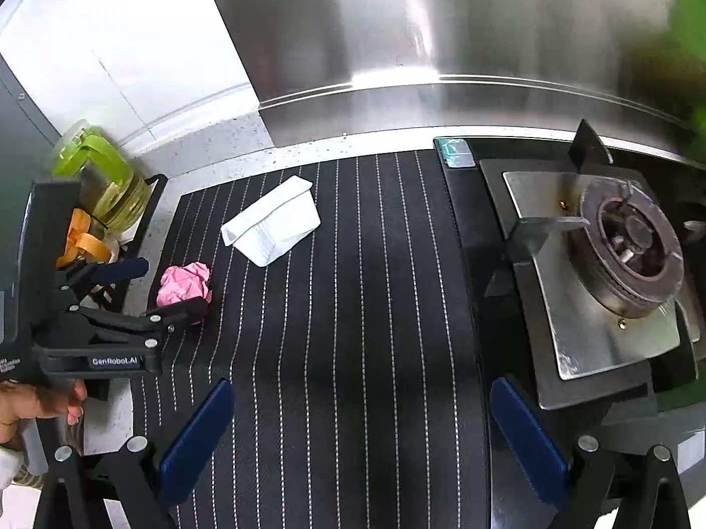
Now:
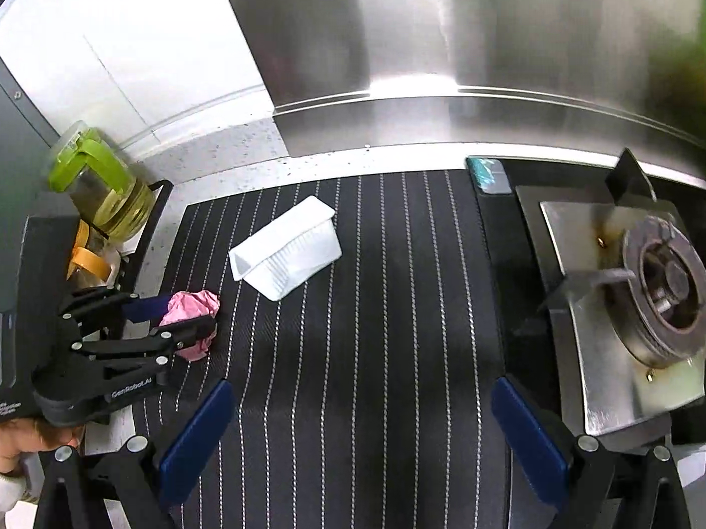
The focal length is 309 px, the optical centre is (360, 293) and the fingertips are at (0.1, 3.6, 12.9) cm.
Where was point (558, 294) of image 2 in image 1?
[517, 243]
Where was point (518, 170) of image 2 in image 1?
[483, 146]
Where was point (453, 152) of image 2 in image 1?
[423, 135]
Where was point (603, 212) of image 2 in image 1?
[568, 181]
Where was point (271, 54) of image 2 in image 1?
[257, 54]
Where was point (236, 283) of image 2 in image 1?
[227, 250]
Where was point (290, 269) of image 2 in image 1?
[274, 236]
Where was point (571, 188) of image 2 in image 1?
[534, 160]
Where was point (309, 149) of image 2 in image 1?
[292, 139]
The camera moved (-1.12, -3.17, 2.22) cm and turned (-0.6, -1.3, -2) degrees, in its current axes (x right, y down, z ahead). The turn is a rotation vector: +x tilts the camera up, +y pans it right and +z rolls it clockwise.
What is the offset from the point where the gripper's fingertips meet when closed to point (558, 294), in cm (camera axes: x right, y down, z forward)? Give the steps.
In image 1: (517, 243)
Lens distortion: too large to triangulate
Estimated depth: about 15.9 cm
Right of the camera: about 11.9 cm
Down from the camera: about 0.0 cm
From the fingertips = (right, down, depth) - fingertips = (11.9, 0.0, 15.9) - (0.1, 3.6, 12.9) = (11.8, -3.6, 3.0) cm
Between the fingers? no
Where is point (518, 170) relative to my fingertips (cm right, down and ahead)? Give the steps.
In image 1: (483, 146)
Lens distortion: too large to triangulate
Estimated depth: about 24.4 cm
Right of the camera: about 14.8 cm
Down from the camera: about -11.5 cm
From the fingertips = (right, down, depth) - fingertips = (14.8, -11.5, 24.4) - (0.1, 3.6, 12.9) = (14.7, -15.1, 11.5) cm
Between the fingers? no
